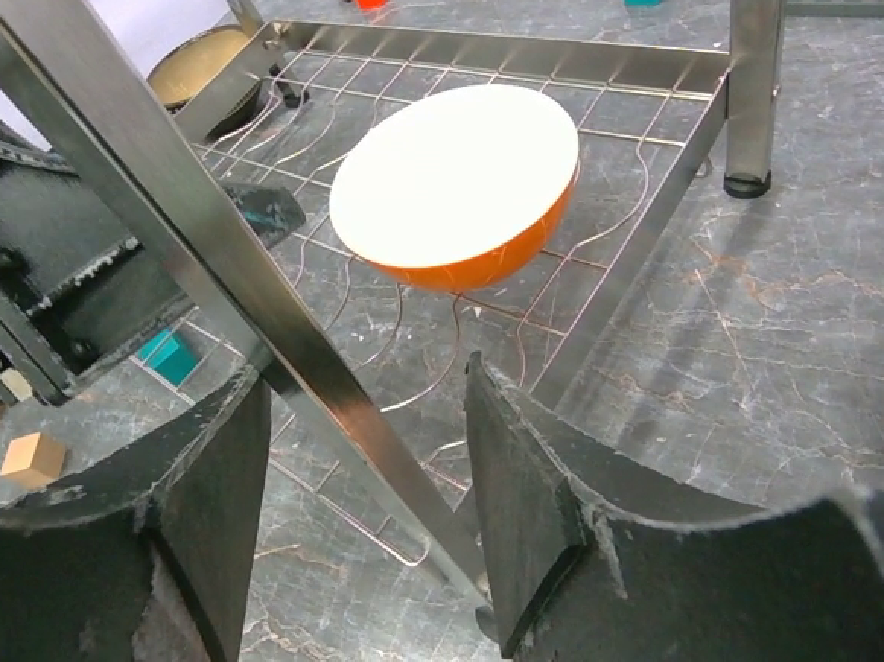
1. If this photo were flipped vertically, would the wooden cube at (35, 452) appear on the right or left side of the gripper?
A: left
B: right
A
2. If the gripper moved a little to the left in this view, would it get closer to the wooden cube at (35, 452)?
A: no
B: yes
B
